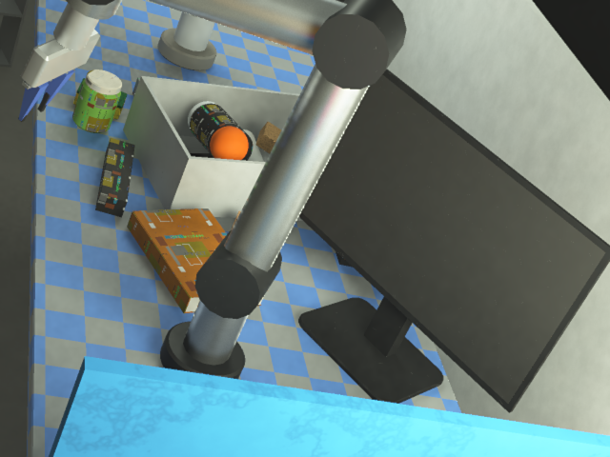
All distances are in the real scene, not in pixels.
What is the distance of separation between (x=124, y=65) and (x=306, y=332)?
2.671 feet

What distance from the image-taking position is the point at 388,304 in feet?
5.95

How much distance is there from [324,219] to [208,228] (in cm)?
20.0

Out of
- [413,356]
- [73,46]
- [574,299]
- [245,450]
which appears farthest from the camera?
[413,356]

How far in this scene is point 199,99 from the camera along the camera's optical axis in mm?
2145

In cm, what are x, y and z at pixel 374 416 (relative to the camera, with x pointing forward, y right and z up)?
(127.4, 7.8, -21.2)

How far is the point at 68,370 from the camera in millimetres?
1553

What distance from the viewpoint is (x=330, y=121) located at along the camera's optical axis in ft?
4.58

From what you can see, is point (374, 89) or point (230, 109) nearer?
point (374, 89)

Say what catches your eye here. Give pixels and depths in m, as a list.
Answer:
- box (115, 178): 1.920 m

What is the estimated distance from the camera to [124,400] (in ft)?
3.90

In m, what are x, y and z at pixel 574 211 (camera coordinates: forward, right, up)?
(1.969, 0.470, 0.029)

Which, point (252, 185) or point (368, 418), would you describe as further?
point (252, 185)

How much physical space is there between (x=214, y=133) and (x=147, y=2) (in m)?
0.78

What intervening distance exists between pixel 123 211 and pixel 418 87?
100.5cm

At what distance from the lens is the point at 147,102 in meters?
2.04

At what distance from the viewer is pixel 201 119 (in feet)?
6.83

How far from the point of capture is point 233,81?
2.46 metres
